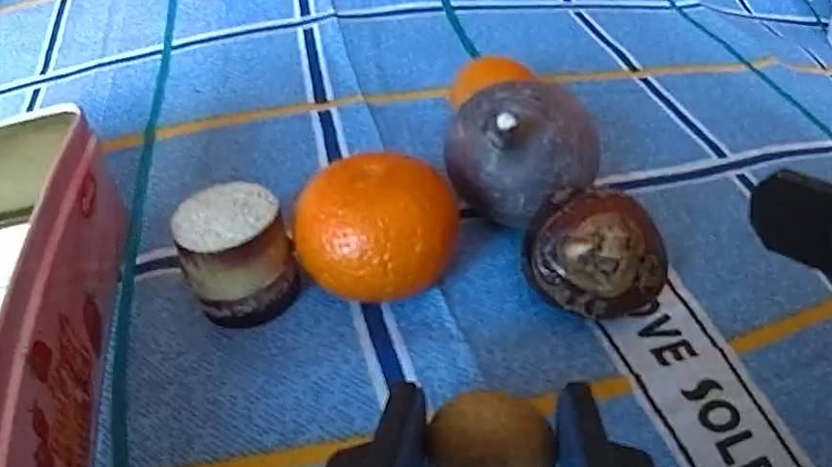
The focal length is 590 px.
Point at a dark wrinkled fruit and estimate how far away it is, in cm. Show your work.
Pixel: (596, 254)
Opposite edges: (524, 265), (663, 244)
Apparent size = sqrt((663 - 524)^2 + (265 - 244)^2) = 141 px
Real size ≈ 4.0 cm
Depth = focal length * real size / apparent size = 590 * 4.0 / 141 = 16.7 cm
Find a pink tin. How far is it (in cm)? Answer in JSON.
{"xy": [44, 326], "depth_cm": 11.2}
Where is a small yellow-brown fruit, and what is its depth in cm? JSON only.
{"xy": [490, 449], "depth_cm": 11.1}
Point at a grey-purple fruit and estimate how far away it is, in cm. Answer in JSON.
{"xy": [519, 152], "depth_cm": 16.8}
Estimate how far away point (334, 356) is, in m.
0.152
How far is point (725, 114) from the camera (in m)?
0.262
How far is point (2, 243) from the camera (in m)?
0.166
